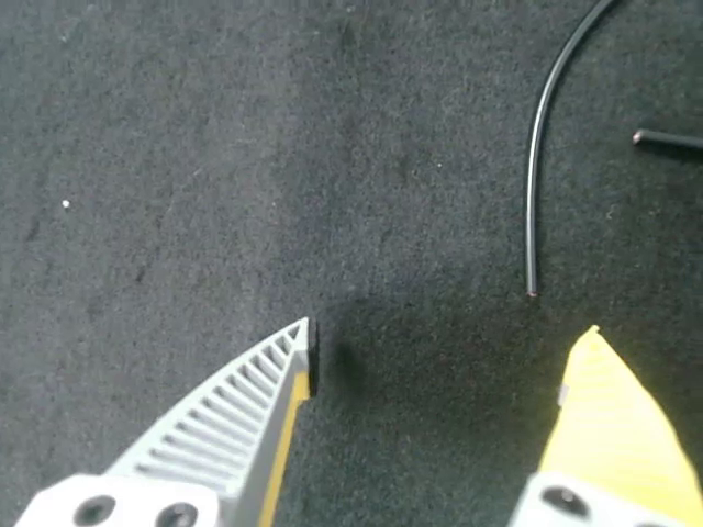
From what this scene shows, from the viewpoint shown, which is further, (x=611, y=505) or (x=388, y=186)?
(x=388, y=186)

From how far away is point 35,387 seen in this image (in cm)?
15.8

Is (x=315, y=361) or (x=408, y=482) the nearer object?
(x=315, y=361)

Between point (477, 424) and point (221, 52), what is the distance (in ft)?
0.422

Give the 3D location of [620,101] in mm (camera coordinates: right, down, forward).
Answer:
(73, -41, 131)

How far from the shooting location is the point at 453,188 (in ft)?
0.452

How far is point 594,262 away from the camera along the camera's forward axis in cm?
13.2

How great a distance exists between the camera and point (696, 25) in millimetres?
128

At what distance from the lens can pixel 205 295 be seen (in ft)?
0.487

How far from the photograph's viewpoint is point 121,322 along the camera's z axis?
15.3 cm

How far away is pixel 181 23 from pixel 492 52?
0.090 metres

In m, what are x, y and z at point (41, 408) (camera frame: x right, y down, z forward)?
(-0.094, 0.048, 0.158)

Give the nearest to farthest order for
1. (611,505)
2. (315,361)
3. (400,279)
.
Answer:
(611,505) → (315,361) → (400,279)

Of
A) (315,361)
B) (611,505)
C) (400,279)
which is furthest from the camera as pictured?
(400,279)

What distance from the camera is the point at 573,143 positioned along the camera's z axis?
0.436ft

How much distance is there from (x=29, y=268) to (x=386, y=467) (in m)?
0.125

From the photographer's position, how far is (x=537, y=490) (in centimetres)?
7.5

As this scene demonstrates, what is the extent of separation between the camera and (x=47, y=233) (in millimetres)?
157

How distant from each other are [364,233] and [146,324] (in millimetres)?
71

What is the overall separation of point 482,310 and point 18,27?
168 mm

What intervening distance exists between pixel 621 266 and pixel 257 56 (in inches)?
4.56

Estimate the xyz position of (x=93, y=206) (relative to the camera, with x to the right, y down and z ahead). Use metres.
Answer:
(-0.075, -0.016, 0.154)

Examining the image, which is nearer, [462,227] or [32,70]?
[462,227]
